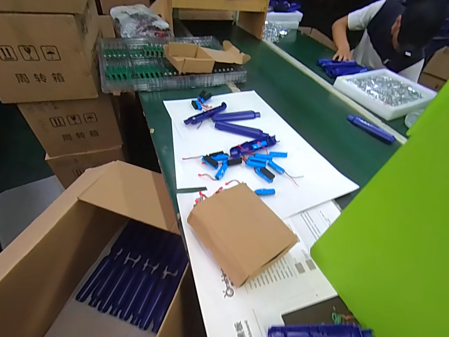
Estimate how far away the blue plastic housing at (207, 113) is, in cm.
79.2
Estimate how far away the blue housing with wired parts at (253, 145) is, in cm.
69.3
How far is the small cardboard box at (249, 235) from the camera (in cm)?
47.5
